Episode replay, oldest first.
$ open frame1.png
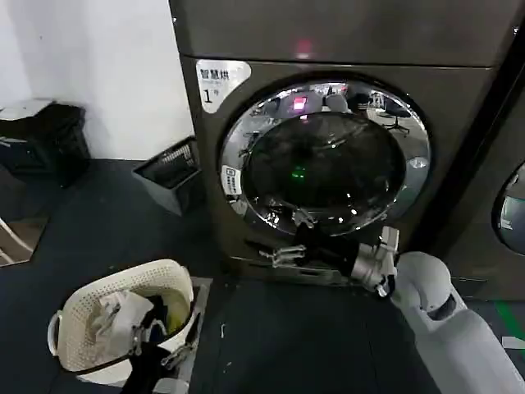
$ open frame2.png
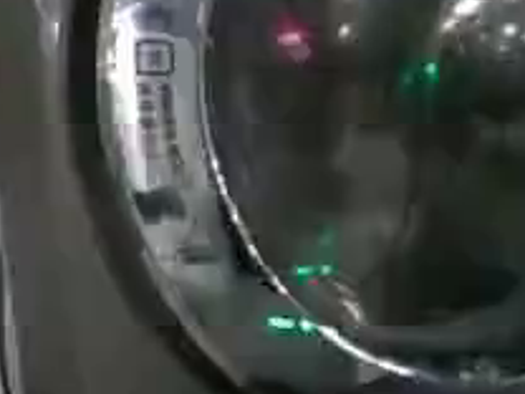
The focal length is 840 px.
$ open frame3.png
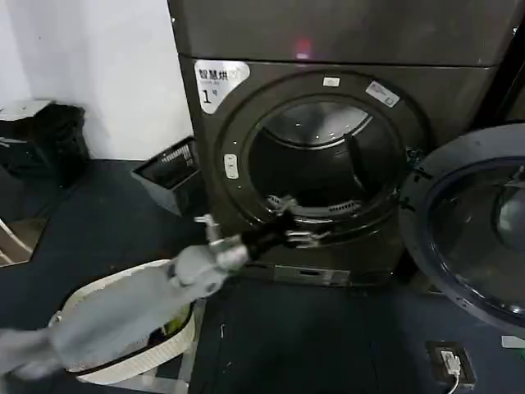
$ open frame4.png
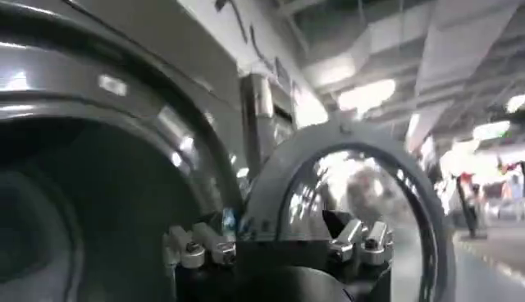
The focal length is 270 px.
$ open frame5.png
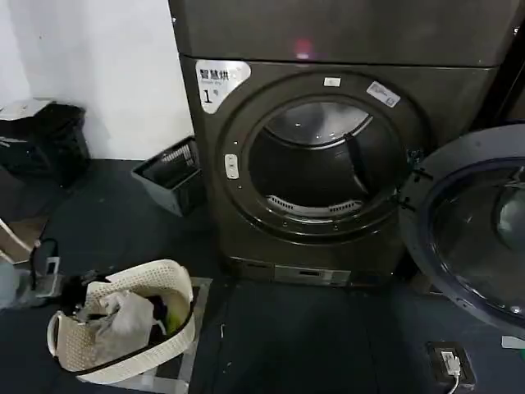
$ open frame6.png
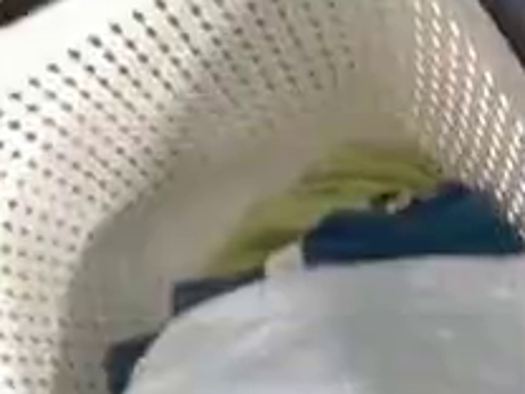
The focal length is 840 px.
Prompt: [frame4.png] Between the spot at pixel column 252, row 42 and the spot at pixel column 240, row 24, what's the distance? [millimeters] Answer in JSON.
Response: {"result_mm": 287}

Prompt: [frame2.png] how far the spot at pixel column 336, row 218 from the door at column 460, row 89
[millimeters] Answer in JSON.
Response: {"result_mm": 137}

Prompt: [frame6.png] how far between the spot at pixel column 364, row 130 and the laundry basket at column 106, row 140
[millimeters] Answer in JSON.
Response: {"result_mm": 117}

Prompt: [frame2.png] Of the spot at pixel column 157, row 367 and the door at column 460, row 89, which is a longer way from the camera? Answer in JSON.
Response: {"result": "door at column 460, row 89"}

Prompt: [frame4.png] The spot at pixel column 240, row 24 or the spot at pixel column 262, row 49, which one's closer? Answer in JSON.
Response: {"result": "spot at pixel column 240, row 24"}

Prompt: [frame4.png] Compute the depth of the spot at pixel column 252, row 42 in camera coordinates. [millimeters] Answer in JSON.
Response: {"result_mm": 3131}

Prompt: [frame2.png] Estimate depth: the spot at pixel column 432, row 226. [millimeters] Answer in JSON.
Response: {"result_mm": 662}

